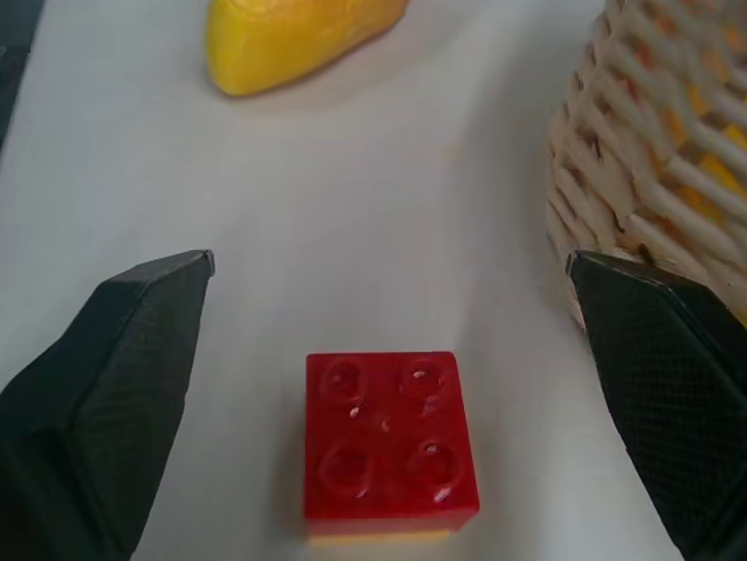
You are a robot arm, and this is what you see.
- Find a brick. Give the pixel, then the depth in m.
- [390, 442], 0.102 m
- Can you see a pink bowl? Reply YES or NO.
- NO.
